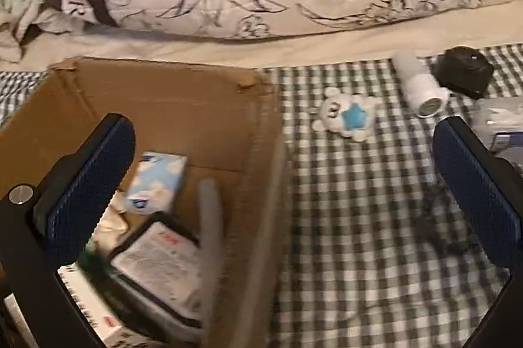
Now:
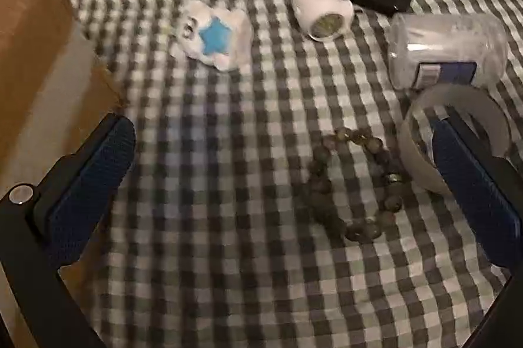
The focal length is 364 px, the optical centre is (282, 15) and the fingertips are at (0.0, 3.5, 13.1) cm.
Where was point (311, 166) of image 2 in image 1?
[423, 206]
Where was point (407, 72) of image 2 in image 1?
[486, 139]
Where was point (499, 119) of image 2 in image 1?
out of view
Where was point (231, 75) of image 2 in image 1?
[361, 144]
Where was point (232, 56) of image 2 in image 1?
[365, 131]
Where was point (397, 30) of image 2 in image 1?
[479, 110]
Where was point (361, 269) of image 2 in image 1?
[456, 272]
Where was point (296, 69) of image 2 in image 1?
[408, 139]
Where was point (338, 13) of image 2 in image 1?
[438, 98]
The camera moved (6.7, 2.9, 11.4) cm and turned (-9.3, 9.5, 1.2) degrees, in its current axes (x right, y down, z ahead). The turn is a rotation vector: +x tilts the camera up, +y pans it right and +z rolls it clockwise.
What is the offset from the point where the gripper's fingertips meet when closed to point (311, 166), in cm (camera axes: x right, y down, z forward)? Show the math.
Match in image 1: (423, 206)
Lens distortion: too large to triangulate
Depth by eye ≈ 23.5 cm
Right of the camera ≈ 2.0 cm
Down from the camera ≈ 10.4 cm
Offset = (right, down, depth) - fingertips = (2.0, 10.4, 23.5) - (0.0, 3.5, 13.1) = (2.0, 6.9, 10.4) cm
Is that point where the fingertips would close? no
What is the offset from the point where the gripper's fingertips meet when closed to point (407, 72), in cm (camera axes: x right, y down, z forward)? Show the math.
Match in image 1: (486, 139)
Lens distortion: too large to triangulate
Depth by eye ≈ 25.3 cm
Right of the camera ≈ 9.1 cm
Down from the camera ≈ 4.1 cm
Offset = (right, down, depth) - fingertips = (9.1, 4.1, 25.3) - (0.0, 3.5, 13.1) = (9.1, 0.6, 12.2) cm
Is that point where the fingertips would close? no
